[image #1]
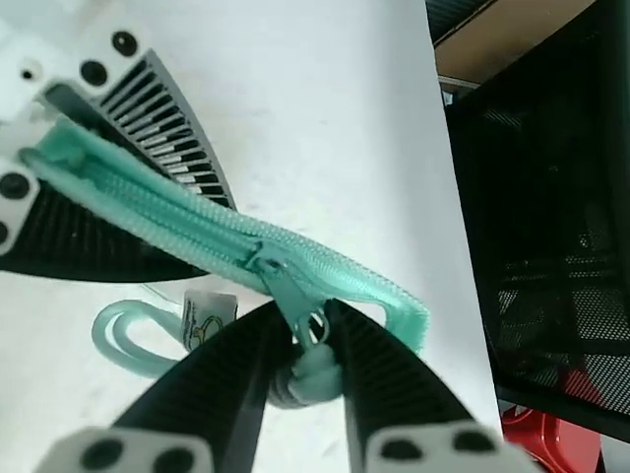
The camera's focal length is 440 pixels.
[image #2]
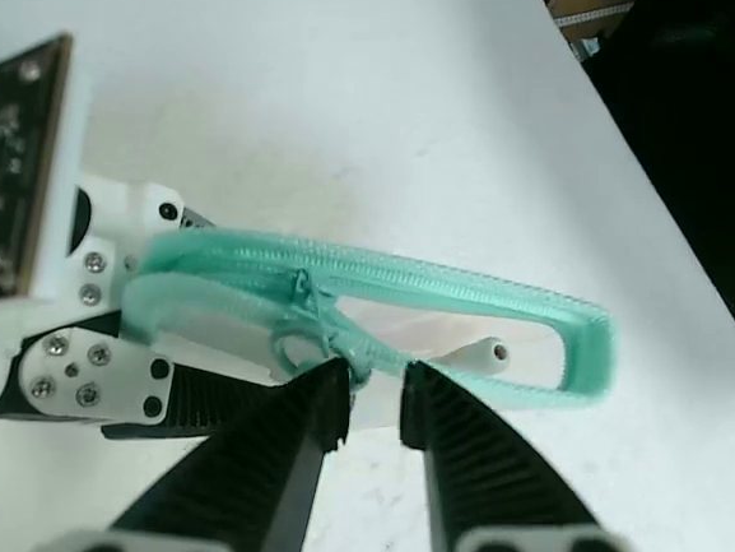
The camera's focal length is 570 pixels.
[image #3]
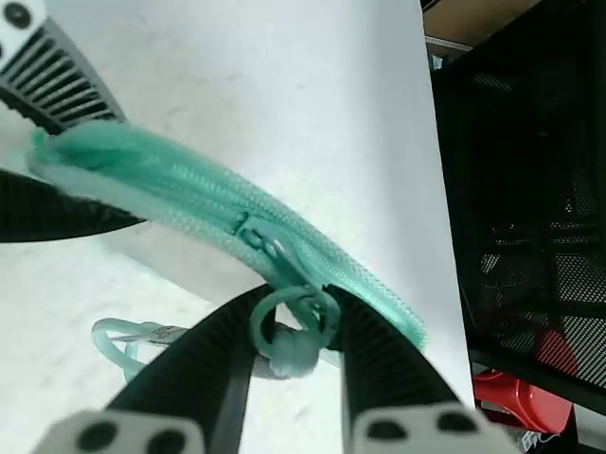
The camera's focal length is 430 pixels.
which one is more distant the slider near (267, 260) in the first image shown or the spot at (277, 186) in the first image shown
My answer is the spot at (277, 186) in the first image shown.
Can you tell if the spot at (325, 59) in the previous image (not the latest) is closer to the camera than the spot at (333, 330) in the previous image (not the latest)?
no
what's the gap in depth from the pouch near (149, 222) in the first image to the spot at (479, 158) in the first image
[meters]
The gap is 0.484 metres.
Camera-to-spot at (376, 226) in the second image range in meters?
The camera is 0.418 metres from the spot at (376, 226) in the second image.
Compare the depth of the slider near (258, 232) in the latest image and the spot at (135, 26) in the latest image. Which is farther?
It would be the spot at (135, 26) in the latest image.
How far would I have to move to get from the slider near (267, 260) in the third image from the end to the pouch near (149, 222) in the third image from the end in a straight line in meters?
About 0.037 metres, straight-line.
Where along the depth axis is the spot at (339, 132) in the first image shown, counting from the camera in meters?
Around 0.459 metres.
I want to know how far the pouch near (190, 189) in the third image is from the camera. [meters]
The pouch near (190, 189) in the third image sits about 0.123 metres away.
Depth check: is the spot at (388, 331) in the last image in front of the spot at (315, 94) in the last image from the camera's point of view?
yes
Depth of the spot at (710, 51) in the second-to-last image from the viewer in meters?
Around 0.496 metres.
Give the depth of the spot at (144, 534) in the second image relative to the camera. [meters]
Depth: 0.082 metres.
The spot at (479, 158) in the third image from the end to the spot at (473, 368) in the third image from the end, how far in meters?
About 0.280 metres apart.
